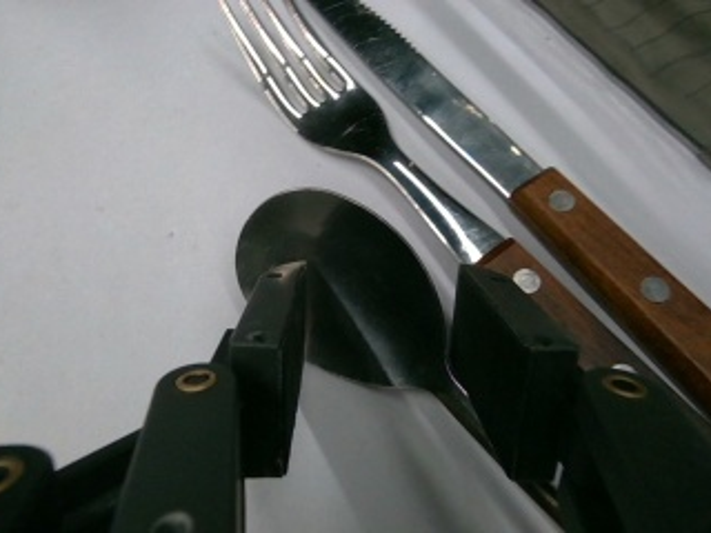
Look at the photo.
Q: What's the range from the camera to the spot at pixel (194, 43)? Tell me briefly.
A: Roughly 0.151 metres.
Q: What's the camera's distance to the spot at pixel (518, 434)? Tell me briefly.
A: Around 0.069 metres.
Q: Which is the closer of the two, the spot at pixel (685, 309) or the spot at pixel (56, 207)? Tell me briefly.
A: Pretty sure it's the spot at pixel (685, 309).
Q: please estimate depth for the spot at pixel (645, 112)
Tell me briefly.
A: 0.137 metres, roughly.
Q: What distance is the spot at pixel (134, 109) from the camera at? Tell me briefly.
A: I'd estimate 0.140 metres.
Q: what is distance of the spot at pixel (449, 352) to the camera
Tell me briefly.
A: Close to 0.097 metres.
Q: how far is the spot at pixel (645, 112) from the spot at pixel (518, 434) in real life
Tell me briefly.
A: Straight line: 0.110 metres.
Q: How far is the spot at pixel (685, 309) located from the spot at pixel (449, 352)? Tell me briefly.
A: Approximately 0.051 metres.
